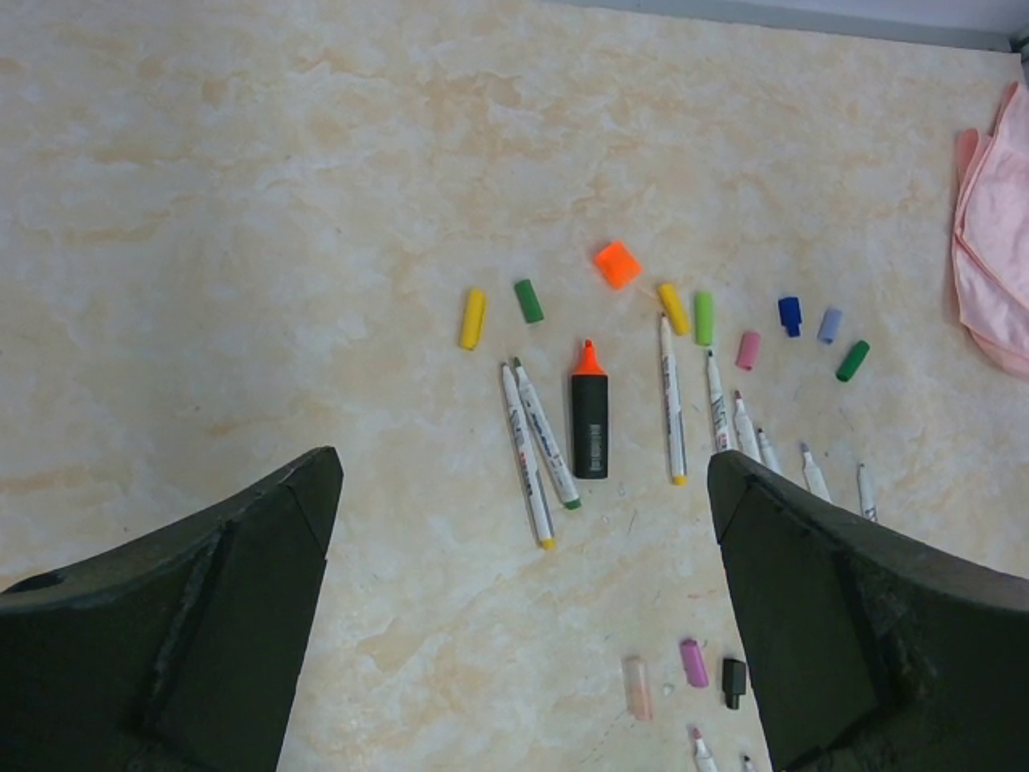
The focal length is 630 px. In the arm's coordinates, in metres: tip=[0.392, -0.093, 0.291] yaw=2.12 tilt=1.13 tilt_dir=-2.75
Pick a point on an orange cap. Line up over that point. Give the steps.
Orange cap: pixel (587, 365)
Where the gripper would land: (400, 509)
Error right in the image ≈ 0.126 m
Error up in the image ≈ 0.101 m
Image right, in the arm's axes = (cos(yaw), sin(yaw)) = (cos(2.12), sin(2.12)) = (-0.522, 0.853)
Image up, in the arm's axes = (-sin(yaw), cos(yaw)) = (-0.853, -0.522)
Move = error right × image right + error up × image up = 0.126 × (-0.522, 0.853) + 0.101 × (-0.853, -0.522) = (-0.152, 0.055) m
New position = tip + move = (0.392, -0.093) + (-0.152, 0.055) = (0.240, -0.038) m
Length of the move = √((-0.152)² + 0.055²) = 0.162 m
Already lined up (within 0.02 m)? 0.162 ≥ 0.02, so no
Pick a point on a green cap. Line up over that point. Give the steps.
Green cap: pixel (526, 296)
Where the gripper would land: (400, 509)
Error right in the image ≈ 0.081 m
Error up in the image ≈ 0.148 m
Image right, in the arm's axes = (cos(yaw), sin(yaw)) = (cos(2.12), sin(2.12)) = (-0.522, 0.853)
Image up, in the arm's axes = (-sin(yaw), cos(yaw)) = (-0.853, -0.522)
Move = error right × image right + error up × image up = 0.081 × (-0.522, 0.853) + 0.148 × (-0.853, -0.522) = (-0.169, -0.008) m
New position = tip + move = (0.392, -0.093) + (-0.169, -0.008) = (0.223, -0.101) m
Length of the move = √((-0.169)² + (-0.008)²) = 0.169 m
Already lined up (within 0.02 m)? 0.169 ≥ 0.02, so no
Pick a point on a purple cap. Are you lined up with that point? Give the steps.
Purple cap: pixel (692, 650)
Where the gripper would land: (400, 509)
Error right in the image ≈ 0.212 m
Error up in the image ≈ -0.098 m
Image right, in the arm's axes = (cos(yaw), sin(yaw)) = (cos(2.12), sin(2.12)) = (-0.522, 0.853)
Image up, in the arm's axes = (-sin(yaw), cos(yaw)) = (-0.853, -0.522)
Move = error right × image right + error up × image up = 0.212 × (-0.522, 0.853) + (-0.098) × (-0.853, -0.522) = (-0.027, 0.232) m
New position = tip + move = (0.392, -0.093) + (-0.027, 0.232) = (0.365, 0.139) m
Length of the move = √((-0.027)² + 0.232²) = 0.234 m
Lined up (within 0.02 m)? 0.234 ≥ 0.02, so no
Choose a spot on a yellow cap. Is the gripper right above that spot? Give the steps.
Yellow cap: pixel (476, 298)
Where the gripper would land: (400, 509)
Error right in the image ≈ 0.044 m
Error up in the image ≈ 0.142 m
Image right, in the arm's axes = (cos(yaw), sin(yaw)) = (cos(2.12), sin(2.12)) = (-0.522, 0.853)
Image up, in the arm's axes = (-sin(yaw), cos(yaw)) = (-0.853, -0.522)
Move = error right × image right + error up × image up = 0.044 × (-0.522, 0.853) + 0.142 × (-0.853, -0.522) = (-0.144, -0.037) m
New position = tip + move = (0.392, -0.093) + (-0.144, -0.037) = (0.248, -0.130) m
Length of the move = √((-0.144)² + (-0.037)²) = 0.149 m
Lined up (within 0.02 m)? 0.149 ≥ 0.02, so no
